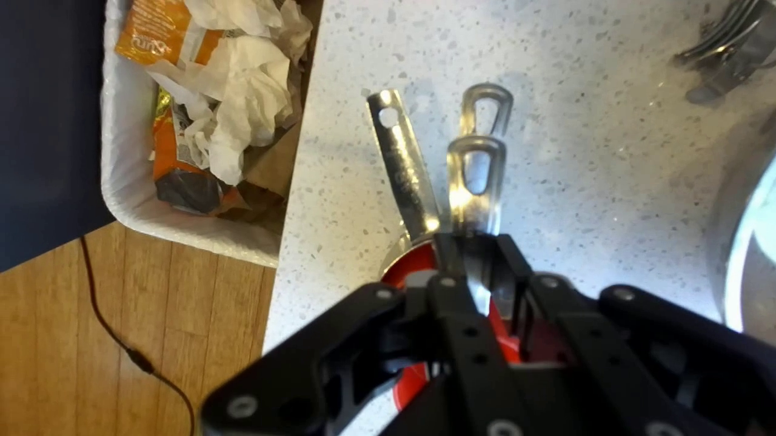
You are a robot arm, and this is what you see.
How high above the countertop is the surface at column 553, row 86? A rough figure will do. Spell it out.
Zero centimetres
